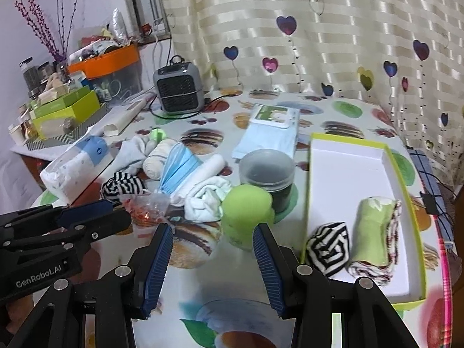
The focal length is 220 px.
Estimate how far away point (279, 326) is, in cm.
16.2
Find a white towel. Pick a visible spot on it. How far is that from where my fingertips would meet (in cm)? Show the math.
Where the fingertips would meet: pixel (212, 234), depth: about 12.9 cm
White towel: pixel (203, 201), depth: about 25.2 cm
Forward = object depth - fingertip depth = 25.2 - 12.9 = 12.3 cm
Right of the fingertips: about -1.0 cm
Down from the fingertips: about -0.5 cm
Straight-line distance = sqrt(forward^2 + right^2 + down^2) = sqrt(12.3^2 + (-1.0)^2 + (-0.5)^2) = 12.4 cm
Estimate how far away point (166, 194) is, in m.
0.311
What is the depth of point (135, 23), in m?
0.673
